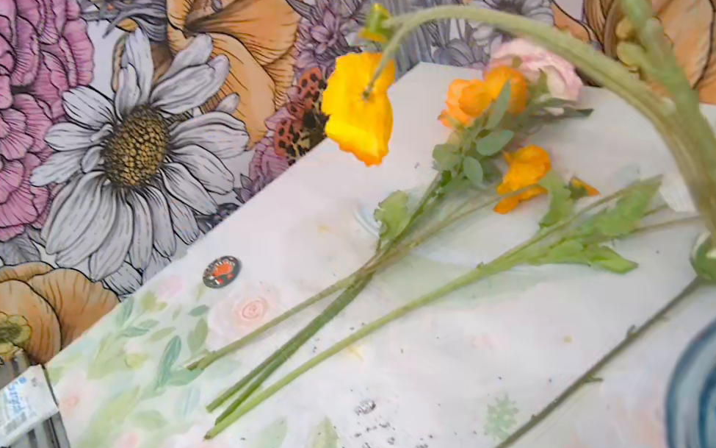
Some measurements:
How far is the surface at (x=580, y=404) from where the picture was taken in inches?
14.8
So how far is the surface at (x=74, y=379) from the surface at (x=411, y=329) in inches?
15.8
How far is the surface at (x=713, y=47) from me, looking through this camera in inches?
22.5
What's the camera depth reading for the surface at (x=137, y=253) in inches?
26.7
